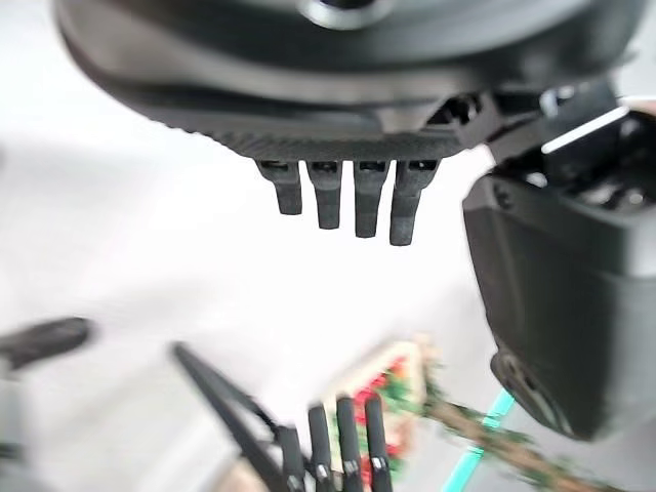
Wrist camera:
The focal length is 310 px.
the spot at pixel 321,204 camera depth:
16 cm
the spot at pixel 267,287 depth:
78 cm
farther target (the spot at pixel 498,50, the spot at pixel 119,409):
the spot at pixel 119,409
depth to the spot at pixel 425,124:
7 cm
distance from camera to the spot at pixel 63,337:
51 cm
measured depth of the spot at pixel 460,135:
8 cm
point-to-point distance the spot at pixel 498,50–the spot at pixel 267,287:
78 cm
